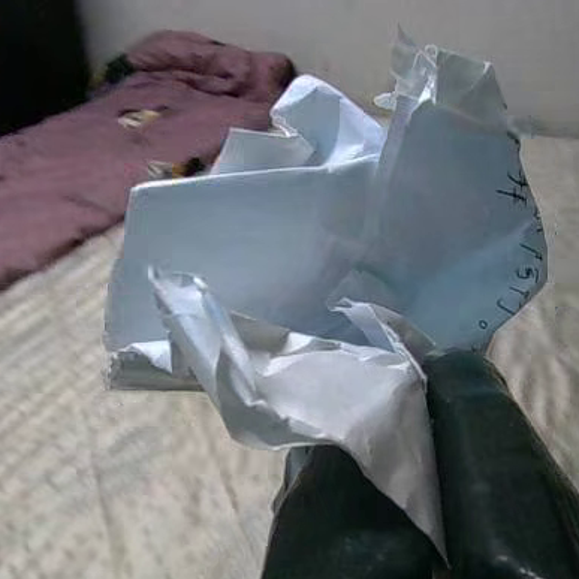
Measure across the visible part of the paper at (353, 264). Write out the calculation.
Physical size ≈ 6.7 cm
Edges: (142, 185), (502, 321)
Size in the image = sqrt((502 - 142)^2 + (321 - 185)^2) = 385 px
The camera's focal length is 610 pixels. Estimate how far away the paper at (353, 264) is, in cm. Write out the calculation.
Depth = focal length * physical size / size in the image = 610 * 6.7 / 385 = 10.6 cm
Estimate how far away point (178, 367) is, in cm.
8.6
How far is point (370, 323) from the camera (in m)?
0.10
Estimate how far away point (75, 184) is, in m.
0.97
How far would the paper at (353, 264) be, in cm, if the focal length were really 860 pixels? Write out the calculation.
Depth = focal length * physical size / size in the image = 860 * 6.7 / 385 = 15.0 cm
